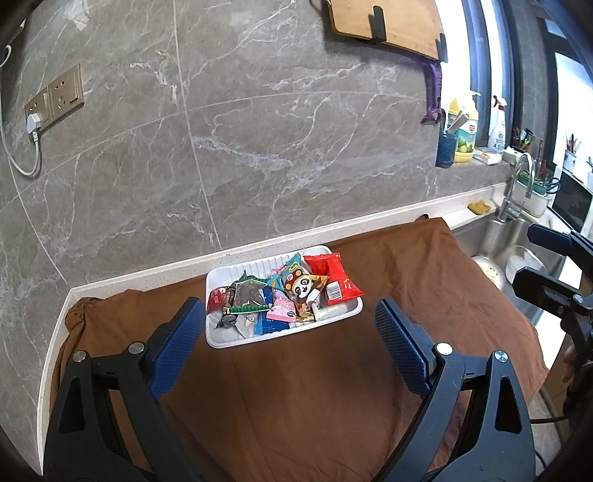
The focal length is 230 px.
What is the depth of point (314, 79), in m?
0.333
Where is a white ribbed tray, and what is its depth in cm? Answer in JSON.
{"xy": [222, 339], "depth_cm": 33.8}
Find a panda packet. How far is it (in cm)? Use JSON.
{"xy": [304, 287], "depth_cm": 36.1}
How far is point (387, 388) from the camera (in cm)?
27.1
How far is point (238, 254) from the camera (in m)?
0.477
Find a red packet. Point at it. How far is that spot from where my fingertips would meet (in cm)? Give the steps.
Where the fingertips would meet: pixel (291, 300), depth ≈ 13.1 cm
Red packet: pixel (335, 276), depth ≈ 37.6 cm
Forward = object depth - fingertip depth = 37.6 - 13.1 = 24.5 cm
Right of the fingertips ≈ 7.4 cm
Down from the fingertips ≈ 2.6 cm
Total distance = √(forward² + right² + down²) = √(24.5² + 7.4² + 2.6²) = 25.7 cm
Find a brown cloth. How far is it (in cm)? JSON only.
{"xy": [315, 389], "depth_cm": 28.7}
